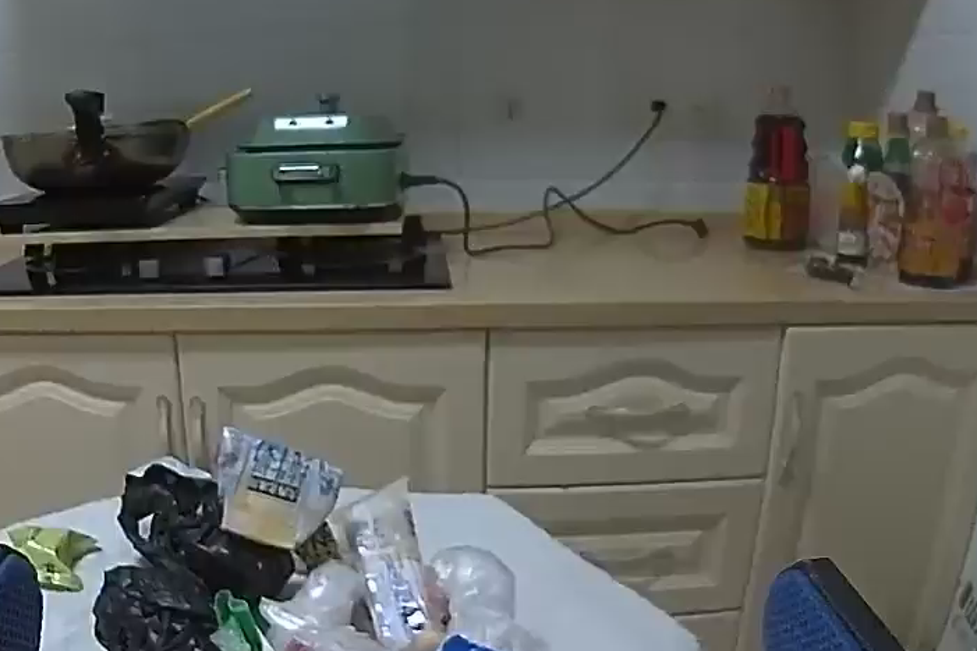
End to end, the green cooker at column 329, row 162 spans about 0.24 m.
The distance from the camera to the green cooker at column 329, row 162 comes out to 1.13 m.
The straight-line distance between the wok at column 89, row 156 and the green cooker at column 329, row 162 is 0.35 m.
